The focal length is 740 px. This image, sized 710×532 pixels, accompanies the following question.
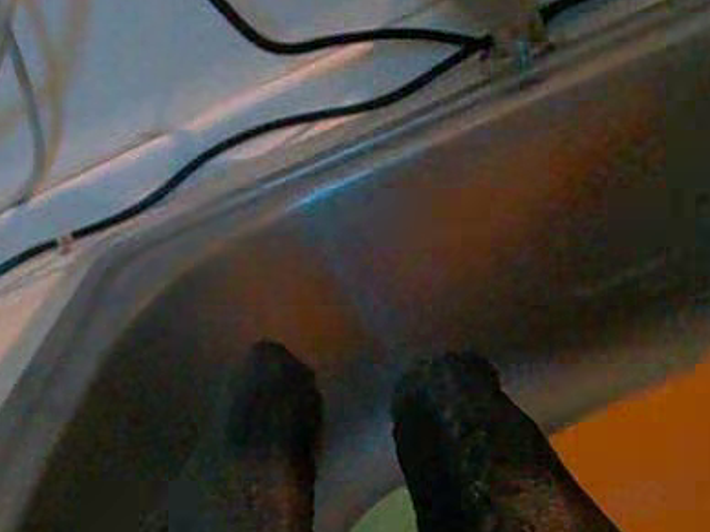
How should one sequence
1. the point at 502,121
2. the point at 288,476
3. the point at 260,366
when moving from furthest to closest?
1. the point at 502,121
2. the point at 260,366
3. the point at 288,476

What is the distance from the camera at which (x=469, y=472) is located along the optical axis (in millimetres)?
72

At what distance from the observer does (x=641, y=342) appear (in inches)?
16.10

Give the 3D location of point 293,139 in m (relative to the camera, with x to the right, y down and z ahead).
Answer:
(-0.038, -0.075, 0.450)

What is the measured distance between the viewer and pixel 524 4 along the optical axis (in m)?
0.371

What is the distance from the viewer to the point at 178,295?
1.173 feet

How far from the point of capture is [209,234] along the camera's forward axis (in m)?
0.382

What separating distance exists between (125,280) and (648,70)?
0.277 meters

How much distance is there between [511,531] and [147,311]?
0.303m

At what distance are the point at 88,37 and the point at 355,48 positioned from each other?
15.3 cm

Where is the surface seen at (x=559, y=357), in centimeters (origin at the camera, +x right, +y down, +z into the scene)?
(11.3, 5.1, 41.2)

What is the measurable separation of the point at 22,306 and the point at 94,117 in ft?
0.406

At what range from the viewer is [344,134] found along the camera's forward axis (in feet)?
1.406

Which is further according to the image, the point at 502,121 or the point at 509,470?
the point at 502,121

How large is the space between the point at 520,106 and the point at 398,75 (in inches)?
3.68

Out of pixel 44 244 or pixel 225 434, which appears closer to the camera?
pixel 225 434

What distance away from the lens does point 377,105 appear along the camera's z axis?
0.438 meters

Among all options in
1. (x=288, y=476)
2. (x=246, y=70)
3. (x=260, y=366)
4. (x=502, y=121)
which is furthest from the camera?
(x=246, y=70)

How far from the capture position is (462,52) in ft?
1.411

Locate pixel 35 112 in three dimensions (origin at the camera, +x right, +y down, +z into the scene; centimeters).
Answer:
(-19.4, -9.3, 44.3)

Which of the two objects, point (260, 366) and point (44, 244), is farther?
point (44, 244)

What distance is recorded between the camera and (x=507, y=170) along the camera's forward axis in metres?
0.379

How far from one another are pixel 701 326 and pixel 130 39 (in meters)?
0.356
